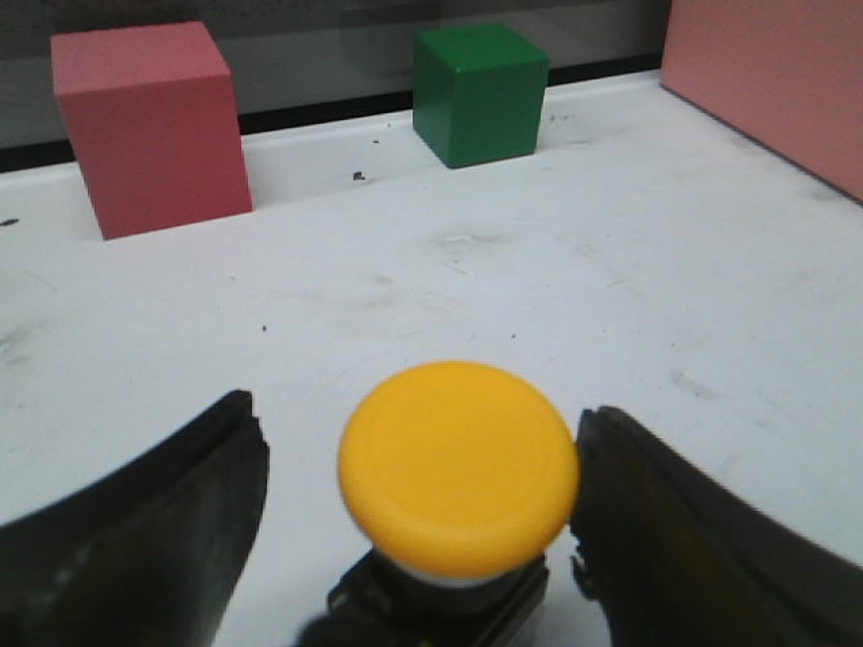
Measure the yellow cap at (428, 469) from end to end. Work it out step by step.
Physical span ≈ 3.6 cm
Edge pixels: (340, 469), (577, 469)
Apparent span = 577 - 340 = 237 px
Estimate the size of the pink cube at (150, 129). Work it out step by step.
Physical span ≈ 8.3 cm
Edge pixels: (133, 27), (168, 226)
Apparent span = √((168 - 133)² + (226 - 27)²) = 202 px
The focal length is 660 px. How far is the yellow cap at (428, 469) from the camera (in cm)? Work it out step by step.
Depth = focal length × physical span / apparent span = 660 × 3.6 / 237 = 10.0 cm
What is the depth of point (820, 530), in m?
0.18
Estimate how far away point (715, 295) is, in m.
0.26
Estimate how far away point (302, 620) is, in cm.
15.5
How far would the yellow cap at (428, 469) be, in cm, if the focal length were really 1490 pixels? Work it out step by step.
Depth = focal length × physical span / apparent span = 1490 × 3.6 / 237 = 22.6 cm
